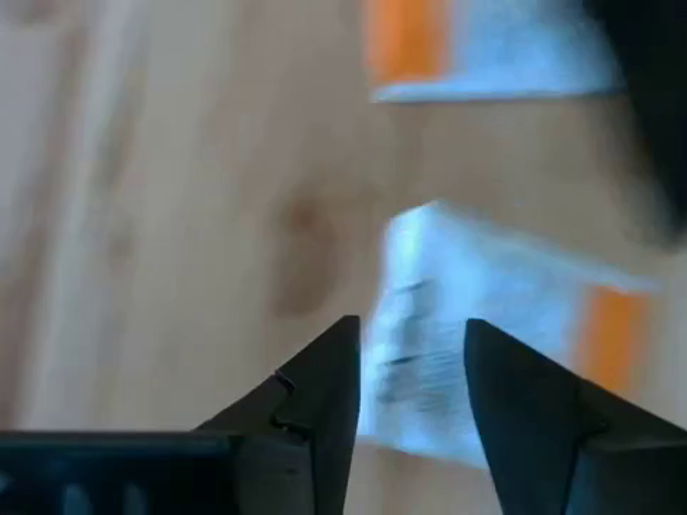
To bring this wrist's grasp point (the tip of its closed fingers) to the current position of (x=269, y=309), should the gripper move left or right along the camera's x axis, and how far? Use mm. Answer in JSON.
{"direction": "left", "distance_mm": 38}

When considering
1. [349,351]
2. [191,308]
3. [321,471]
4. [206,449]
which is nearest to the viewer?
[206,449]

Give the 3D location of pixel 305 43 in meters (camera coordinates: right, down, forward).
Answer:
(-0.011, -0.062, 0.137)

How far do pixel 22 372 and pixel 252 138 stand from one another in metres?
0.08

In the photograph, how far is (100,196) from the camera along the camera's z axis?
124 mm

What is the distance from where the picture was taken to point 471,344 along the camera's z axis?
0.10m

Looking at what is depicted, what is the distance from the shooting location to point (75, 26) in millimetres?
130

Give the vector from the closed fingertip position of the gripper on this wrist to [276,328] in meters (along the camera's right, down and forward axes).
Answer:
(-0.036, -0.001, 0.016)

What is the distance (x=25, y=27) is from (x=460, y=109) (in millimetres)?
121

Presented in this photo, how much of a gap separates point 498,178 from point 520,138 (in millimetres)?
15

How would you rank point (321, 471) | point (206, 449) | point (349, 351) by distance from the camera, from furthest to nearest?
point (349, 351), point (321, 471), point (206, 449)

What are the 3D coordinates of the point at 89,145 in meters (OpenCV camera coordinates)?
(-0.066, -0.029, 0.126)

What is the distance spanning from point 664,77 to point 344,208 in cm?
8.2

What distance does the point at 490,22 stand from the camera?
0.14 meters

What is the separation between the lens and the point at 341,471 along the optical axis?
79 mm

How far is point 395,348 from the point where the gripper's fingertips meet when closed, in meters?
0.02

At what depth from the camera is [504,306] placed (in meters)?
0.13

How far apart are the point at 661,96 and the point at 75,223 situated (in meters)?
0.14

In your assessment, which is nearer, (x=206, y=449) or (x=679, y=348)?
(x=206, y=449)

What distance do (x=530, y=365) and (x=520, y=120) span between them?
0.298 feet

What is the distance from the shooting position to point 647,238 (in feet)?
0.46

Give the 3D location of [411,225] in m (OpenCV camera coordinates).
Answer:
(0.020, -0.009, 0.132)

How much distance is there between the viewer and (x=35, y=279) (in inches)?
4.70

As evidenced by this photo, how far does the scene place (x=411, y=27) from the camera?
139mm

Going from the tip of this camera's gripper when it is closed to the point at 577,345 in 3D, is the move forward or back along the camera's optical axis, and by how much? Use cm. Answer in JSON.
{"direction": "forward", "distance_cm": 2.4}

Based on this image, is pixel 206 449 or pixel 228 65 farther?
pixel 228 65
